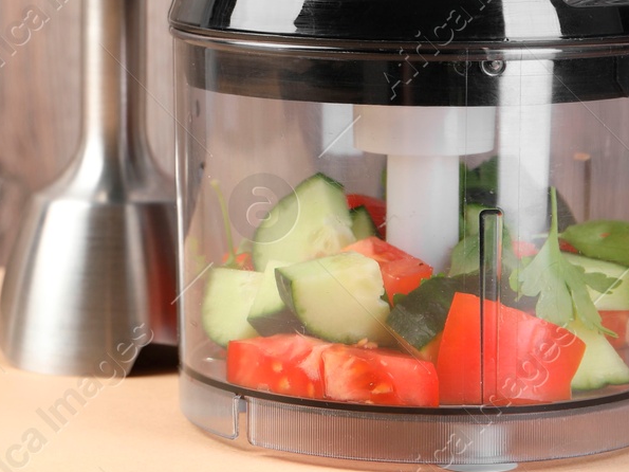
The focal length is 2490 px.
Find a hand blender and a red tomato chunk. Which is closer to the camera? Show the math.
Hand blender: pixel (116, 171), depth ≈ 68.5 cm
Red tomato chunk: pixel (332, 371), depth ≈ 58.9 cm
Depths: 58.9 < 68.5
Answer: red tomato chunk
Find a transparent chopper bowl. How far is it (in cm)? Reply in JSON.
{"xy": [430, 186], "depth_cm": 58.8}
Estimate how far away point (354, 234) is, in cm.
59.3
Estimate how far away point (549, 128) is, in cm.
59.0
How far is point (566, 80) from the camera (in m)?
0.587
